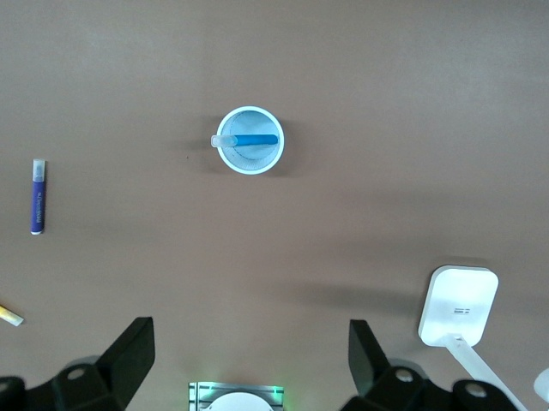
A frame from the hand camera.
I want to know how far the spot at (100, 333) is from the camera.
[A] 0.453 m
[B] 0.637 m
B
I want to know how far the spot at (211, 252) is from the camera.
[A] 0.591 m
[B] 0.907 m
A
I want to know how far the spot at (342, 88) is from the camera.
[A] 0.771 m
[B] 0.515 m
B
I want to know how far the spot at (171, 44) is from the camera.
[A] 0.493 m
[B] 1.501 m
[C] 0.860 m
A
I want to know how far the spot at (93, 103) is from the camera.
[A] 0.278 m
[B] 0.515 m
B
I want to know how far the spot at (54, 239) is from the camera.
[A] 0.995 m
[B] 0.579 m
B
